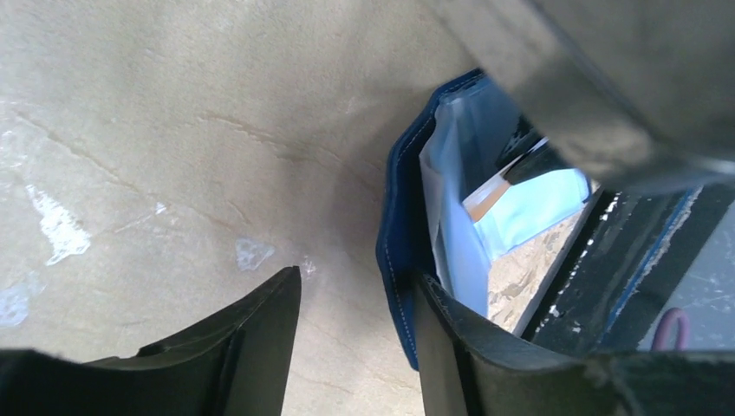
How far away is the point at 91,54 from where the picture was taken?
125mm

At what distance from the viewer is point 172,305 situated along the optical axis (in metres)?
0.164

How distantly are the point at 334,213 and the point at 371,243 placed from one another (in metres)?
0.026

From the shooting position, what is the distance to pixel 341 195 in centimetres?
17.3

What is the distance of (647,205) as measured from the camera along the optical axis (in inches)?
9.70

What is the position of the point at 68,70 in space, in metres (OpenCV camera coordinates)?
(-0.103, -0.047, 0.124)

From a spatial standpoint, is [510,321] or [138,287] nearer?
[138,287]

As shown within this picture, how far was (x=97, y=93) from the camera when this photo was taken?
0.423ft

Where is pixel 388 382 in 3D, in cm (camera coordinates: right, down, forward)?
(0.9, 10.4, 22.6)

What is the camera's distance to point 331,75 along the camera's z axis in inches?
6.05

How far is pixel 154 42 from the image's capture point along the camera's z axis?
0.129m

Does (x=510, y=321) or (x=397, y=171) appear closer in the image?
(x=397, y=171)

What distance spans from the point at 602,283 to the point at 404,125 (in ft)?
0.634

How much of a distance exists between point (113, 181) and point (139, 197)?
0.034 ft

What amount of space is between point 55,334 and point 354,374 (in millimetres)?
143

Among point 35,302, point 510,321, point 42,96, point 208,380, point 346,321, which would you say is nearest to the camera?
point 208,380

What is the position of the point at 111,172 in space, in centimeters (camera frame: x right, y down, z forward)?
(-9.8, -1.5, 13.8)

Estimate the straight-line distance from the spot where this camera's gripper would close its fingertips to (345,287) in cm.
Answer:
4.6

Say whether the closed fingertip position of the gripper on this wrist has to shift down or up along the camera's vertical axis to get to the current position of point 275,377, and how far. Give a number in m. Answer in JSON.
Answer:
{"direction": "down", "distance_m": 0.020}

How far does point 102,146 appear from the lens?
135mm

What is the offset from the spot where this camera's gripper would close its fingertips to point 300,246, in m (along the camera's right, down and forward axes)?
(-0.026, -0.008, 0.027)

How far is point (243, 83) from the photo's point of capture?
0.143m

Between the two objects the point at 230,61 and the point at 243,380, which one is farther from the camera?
the point at 230,61

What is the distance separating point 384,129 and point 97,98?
0.110 m

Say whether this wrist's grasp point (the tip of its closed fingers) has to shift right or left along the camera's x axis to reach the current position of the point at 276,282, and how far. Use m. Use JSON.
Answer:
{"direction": "left", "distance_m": 0.023}

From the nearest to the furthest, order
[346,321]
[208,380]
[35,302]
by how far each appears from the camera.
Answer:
[208,380] < [35,302] < [346,321]

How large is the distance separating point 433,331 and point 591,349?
0.849ft
